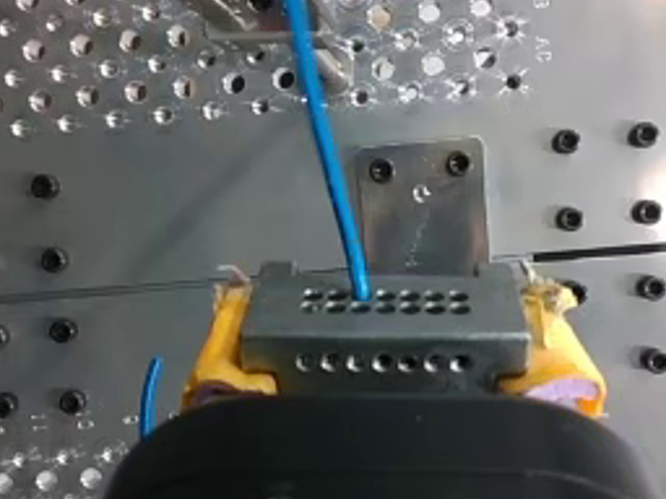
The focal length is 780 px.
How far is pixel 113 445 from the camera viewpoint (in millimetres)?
361

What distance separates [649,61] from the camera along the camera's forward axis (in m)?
0.319

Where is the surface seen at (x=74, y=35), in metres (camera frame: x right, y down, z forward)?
(-0.112, -0.093, 0.355)

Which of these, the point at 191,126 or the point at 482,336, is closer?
the point at 482,336

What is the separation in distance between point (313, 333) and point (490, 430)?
0.038 meters

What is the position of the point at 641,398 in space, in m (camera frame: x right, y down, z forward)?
(0.134, 0.065, 0.330)

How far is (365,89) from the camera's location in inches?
13.27

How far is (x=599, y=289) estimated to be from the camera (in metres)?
0.328

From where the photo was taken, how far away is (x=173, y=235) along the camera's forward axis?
0.356 meters

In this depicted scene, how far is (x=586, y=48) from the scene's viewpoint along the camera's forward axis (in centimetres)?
32.2

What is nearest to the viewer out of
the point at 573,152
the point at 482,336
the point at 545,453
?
the point at 545,453

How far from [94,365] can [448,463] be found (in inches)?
12.24

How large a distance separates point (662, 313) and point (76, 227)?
260 millimetres

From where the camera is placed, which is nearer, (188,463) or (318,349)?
(188,463)

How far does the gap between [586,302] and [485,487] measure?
0.889ft

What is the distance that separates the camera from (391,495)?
76 millimetres

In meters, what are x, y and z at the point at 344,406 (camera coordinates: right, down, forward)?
(0.001, 0.018, 0.088)

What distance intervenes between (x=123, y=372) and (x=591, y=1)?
0.852 feet

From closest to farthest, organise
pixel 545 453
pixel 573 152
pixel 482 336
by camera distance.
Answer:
pixel 545 453
pixel 482 336
pixel 573 152

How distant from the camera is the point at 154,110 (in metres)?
0.353

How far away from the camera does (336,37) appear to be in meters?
0.329

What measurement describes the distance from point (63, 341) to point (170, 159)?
9.6 cm
